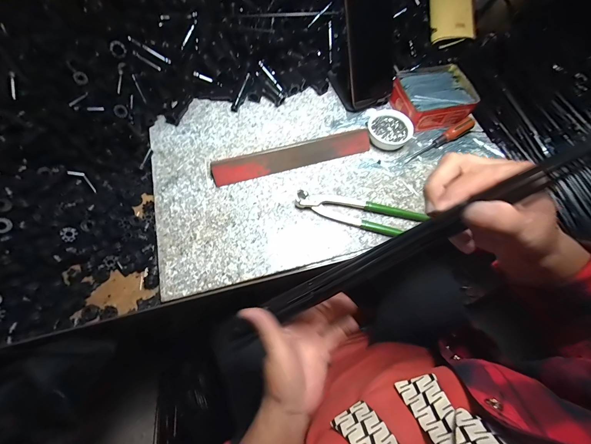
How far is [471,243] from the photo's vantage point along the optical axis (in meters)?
0.228

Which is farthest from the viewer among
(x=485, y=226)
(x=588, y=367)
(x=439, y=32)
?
(x=439, y=32)

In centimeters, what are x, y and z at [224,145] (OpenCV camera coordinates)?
(-12.0, -13.1, 46.0)

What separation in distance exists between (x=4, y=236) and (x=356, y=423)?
1.558 ft

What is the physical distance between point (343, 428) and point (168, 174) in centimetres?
40.6

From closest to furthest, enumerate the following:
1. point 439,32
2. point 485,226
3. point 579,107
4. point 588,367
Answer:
1. point 485,226
2. point 588,367
3. point 579,107
4. point 439,32

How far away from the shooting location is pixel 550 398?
20.9cm

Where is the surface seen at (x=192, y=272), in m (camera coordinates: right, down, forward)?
(-0.140, 0.068, 0.366)

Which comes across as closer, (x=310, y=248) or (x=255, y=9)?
(x=310, y=248)

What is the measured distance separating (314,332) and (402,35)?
571 mm

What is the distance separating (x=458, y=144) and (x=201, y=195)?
1.465 ft

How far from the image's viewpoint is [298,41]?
509 mm

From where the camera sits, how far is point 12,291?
0.345 m

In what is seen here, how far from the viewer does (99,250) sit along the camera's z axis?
0.388m

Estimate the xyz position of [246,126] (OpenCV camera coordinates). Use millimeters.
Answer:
(-86, -169, 480)

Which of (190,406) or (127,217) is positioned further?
(190,406)

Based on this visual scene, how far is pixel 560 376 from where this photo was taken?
0.244 m

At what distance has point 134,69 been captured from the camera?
454 millimetres

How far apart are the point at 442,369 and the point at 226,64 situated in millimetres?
558

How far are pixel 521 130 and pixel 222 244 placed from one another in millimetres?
539

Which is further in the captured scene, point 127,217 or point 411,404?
point 127,217

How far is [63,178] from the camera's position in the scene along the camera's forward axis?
1.361ft

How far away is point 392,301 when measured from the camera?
0.479 meters
